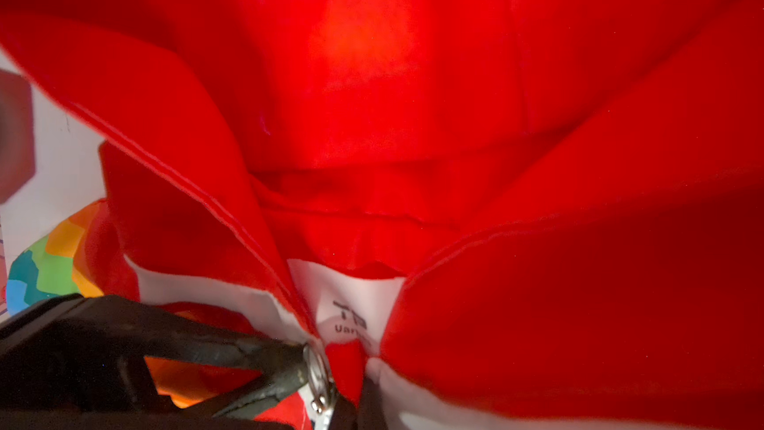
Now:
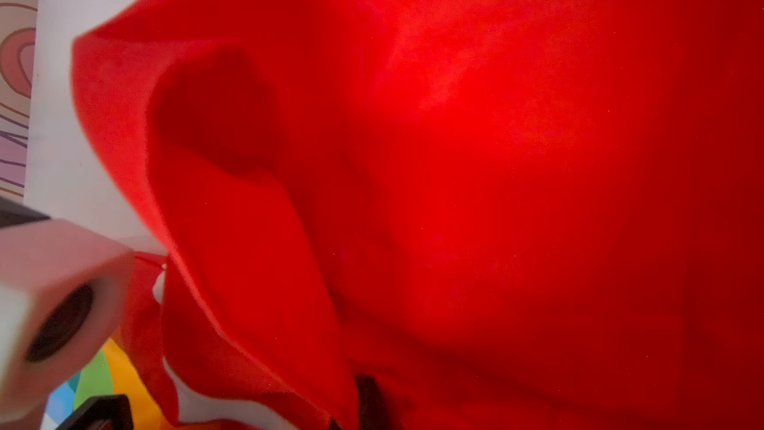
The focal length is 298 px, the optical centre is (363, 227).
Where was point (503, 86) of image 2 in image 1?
out of view
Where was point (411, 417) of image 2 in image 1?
[322, 237]
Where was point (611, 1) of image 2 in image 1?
out of view
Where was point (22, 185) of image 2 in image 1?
out of view
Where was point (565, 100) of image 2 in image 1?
out of view
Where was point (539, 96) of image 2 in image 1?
out of view
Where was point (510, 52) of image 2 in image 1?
out of view
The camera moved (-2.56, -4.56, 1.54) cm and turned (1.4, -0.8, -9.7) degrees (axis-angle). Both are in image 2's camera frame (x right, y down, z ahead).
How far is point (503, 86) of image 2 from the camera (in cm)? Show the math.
Same point in image 1: out of view, so can't triangulate
Estimated depth ≈ 6.5 cm
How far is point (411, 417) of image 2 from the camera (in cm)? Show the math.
Same point in image 1: (322, 237)
Lens distortion: small, but non-square pixels can throw off triangulation
Estimated depth ≈ 8.2 cm
